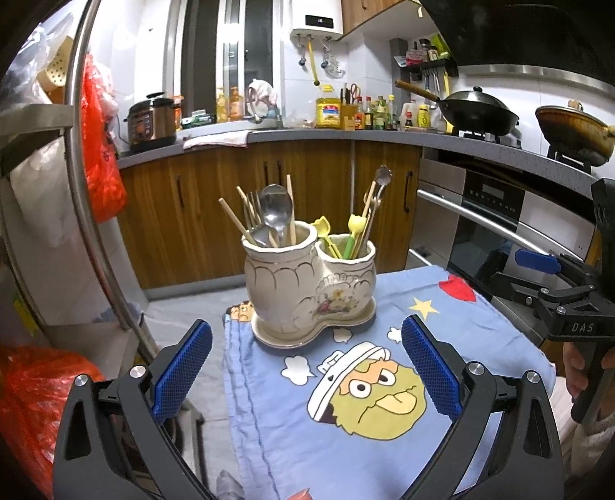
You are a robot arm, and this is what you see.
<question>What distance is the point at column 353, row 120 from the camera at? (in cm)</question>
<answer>Around 131.6 cm.</answer>
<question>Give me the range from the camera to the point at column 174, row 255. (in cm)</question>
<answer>About 105.5 cm.</answer>
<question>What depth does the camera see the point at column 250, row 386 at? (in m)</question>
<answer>I'd estimate 0.244 m.</answer>
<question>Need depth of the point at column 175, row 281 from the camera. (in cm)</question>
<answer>111.8 cm or so.</answer>
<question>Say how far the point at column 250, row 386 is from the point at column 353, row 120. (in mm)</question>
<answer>Just about 1512 mm.</answer>
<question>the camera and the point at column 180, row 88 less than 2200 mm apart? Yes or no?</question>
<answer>yes</answer>
